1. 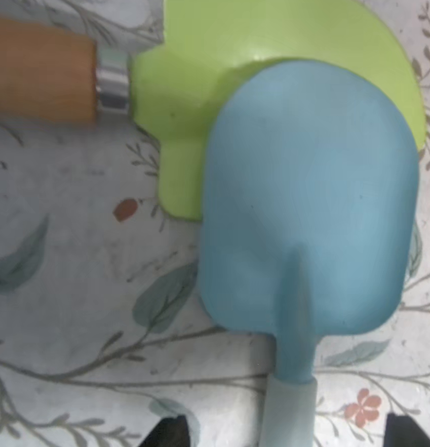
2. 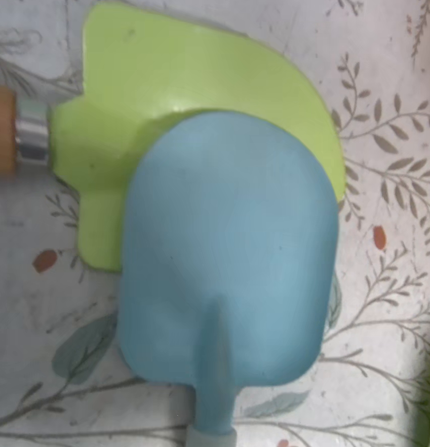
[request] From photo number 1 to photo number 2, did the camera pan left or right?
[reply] right
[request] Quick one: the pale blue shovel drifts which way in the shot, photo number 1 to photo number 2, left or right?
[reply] left
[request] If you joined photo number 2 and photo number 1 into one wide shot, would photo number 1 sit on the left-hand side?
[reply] yes
